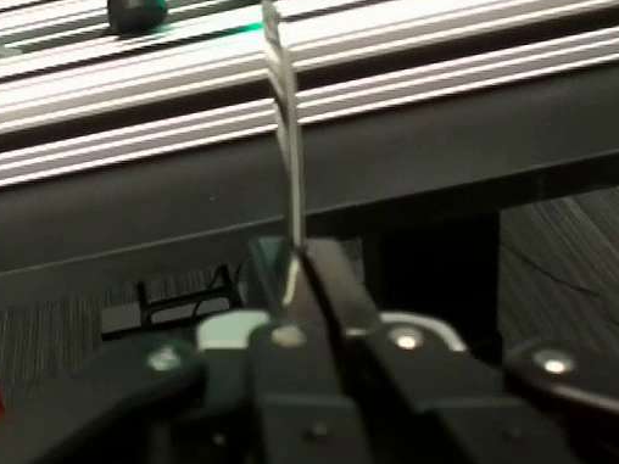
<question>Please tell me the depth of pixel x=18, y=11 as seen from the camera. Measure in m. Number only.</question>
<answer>0.38</answer>
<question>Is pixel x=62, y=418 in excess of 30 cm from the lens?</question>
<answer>no</answer>
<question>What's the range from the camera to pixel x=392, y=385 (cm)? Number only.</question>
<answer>12</answer>
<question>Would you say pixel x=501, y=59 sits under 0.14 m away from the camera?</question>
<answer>no</answer>
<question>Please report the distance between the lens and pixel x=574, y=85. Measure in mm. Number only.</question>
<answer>353</answer>
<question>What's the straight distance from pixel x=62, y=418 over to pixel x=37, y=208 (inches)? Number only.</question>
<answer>9</answer>
